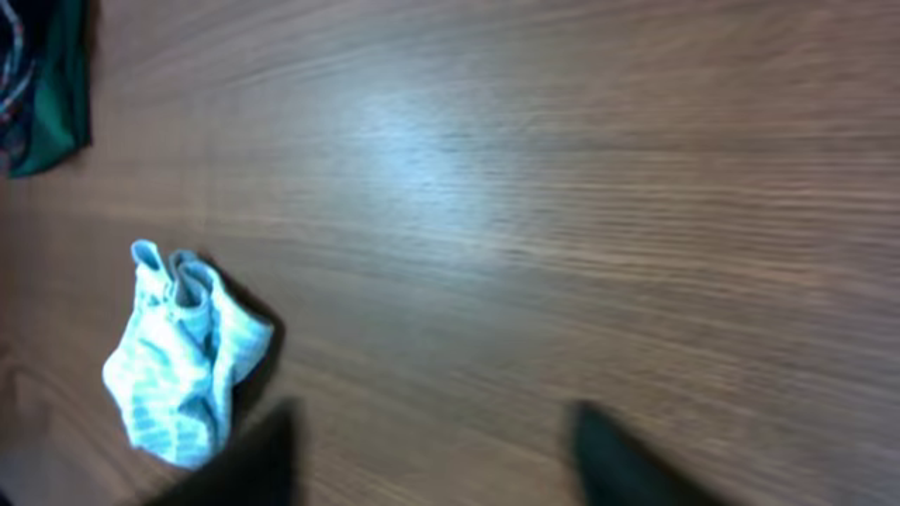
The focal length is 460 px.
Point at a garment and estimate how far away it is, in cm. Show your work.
Pixel: (194, 342)
Endpoints: (160, 456), (208, 264)
Size in pixels = √((208 - 160)² + (456 - 264)²) = 198 px
True size ≈ 14.3 cm
Distance from the camera = focal length × true size / size in pixels = 460 × 14.3 / 198 = 33.2 cm
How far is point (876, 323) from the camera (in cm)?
14.0
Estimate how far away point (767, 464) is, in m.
0.156
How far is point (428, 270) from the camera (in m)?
0.233
